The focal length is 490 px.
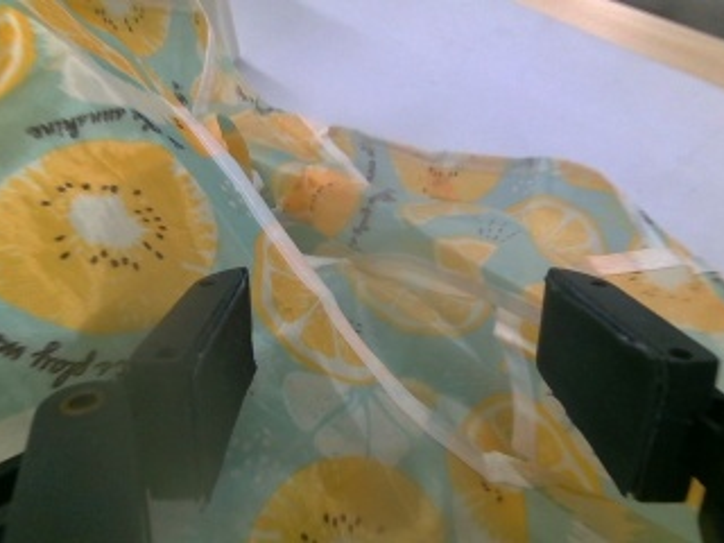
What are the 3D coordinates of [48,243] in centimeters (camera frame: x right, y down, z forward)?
(-6.1, -0.6, 9.4)

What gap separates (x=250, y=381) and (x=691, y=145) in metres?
0.247

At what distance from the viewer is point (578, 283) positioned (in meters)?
0.094

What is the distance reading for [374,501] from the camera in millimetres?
115

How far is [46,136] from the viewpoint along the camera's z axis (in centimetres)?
10.6

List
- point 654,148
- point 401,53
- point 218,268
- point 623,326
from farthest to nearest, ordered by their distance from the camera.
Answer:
point 401,53 > point 654,148 > point 218,268 > point 623,326

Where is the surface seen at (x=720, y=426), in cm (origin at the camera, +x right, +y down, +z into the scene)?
(4.9, 2.1, 6.8)

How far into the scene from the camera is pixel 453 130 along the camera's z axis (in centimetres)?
26.1

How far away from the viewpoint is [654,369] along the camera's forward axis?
6.9cm

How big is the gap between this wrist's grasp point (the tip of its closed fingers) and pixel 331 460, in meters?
0.040

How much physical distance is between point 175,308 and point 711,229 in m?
0.224

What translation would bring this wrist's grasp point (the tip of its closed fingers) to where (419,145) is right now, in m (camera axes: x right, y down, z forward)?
(0.023, -0.072, 0.144)

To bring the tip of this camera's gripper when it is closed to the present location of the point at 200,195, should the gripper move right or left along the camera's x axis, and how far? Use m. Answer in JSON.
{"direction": "left", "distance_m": 0.044}

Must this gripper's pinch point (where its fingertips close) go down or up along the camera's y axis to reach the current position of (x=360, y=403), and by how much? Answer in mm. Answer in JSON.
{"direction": "down", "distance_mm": 25}

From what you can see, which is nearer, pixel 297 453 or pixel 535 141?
pixel 297 453

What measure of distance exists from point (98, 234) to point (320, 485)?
73 millimetres

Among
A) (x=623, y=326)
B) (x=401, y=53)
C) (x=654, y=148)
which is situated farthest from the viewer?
(x=401, y=53)

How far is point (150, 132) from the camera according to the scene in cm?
11.4

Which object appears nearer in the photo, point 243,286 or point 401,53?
point 243,286

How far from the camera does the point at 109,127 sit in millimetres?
111

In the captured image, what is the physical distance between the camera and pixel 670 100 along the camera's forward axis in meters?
0.258

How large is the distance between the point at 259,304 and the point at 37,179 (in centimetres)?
5.4

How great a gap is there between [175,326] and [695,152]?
0.843 ft

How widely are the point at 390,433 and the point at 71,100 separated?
107 mm

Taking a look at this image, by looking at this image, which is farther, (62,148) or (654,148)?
(654,148)

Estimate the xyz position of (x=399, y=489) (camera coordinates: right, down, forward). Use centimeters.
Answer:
(0.9, 5.2, 11.6)

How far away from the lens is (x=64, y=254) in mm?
94
